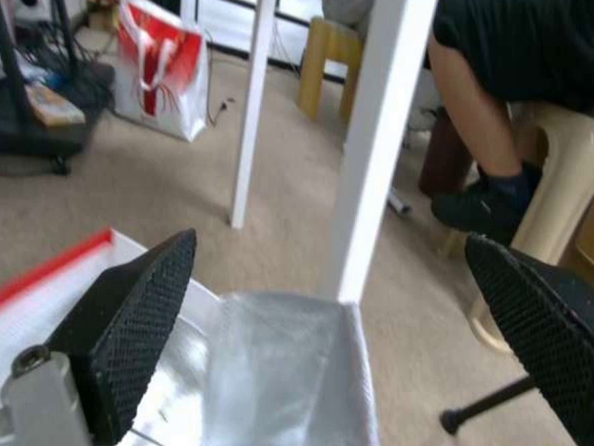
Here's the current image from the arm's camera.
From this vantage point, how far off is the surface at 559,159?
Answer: Roughly 29in
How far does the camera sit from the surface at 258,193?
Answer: Roughly 42in
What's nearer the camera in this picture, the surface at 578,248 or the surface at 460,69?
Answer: The surface at 460,69
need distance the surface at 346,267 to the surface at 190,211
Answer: Roughly 27in
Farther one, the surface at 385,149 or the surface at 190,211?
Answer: The surface at 190,211
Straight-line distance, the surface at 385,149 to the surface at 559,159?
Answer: Roughly 27in
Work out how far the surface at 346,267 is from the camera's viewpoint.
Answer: Roughly 12in
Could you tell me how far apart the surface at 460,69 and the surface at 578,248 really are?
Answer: Roughly 24in
